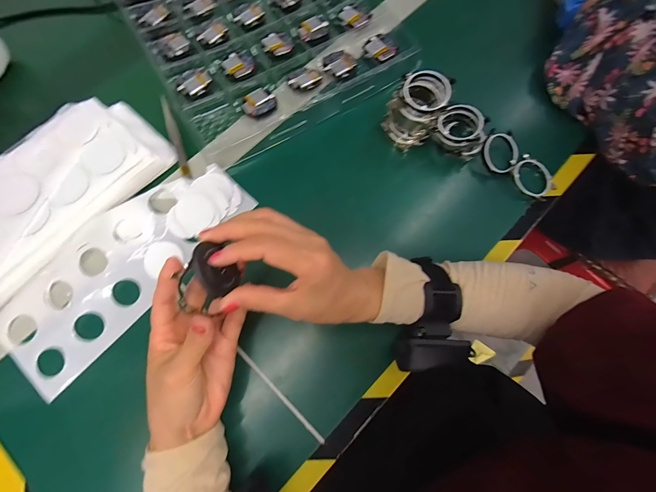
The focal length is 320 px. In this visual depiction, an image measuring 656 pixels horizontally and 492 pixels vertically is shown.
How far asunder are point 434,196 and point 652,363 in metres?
0.270

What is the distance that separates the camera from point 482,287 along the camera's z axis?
0.285 meters

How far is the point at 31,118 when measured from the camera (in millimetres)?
451

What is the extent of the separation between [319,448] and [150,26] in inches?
21.67

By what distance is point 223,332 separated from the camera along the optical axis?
0.269m

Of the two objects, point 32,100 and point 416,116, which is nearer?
point 416,116

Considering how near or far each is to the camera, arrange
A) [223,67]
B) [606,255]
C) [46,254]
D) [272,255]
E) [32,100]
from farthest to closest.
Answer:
[606,255] → [32,100] → [223,67] → [46,254] → [272,255]

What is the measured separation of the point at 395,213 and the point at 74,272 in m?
0.399

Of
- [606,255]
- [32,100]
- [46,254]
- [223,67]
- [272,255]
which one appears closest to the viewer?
[272,255]

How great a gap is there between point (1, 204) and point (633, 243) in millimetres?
864

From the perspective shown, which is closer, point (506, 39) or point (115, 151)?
point (115, 151)

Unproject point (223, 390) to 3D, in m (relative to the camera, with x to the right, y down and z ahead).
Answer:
(-0.087, 0.120, 0.262)

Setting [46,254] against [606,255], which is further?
[606,255]

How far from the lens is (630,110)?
0.345 m

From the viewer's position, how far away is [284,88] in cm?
38.9

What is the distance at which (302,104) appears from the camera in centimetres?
38.7

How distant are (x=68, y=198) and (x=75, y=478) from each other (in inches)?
11.01

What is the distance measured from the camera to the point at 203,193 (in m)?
0.353

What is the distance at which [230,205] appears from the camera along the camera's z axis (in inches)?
13.98

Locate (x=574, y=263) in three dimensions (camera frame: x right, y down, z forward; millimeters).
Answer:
(535, 38, 682)

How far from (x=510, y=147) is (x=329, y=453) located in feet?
1.266

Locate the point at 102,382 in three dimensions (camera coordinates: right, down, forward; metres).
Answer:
(-0.261, 0.157, 0.364)

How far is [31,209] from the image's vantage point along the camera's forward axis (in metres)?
0.314
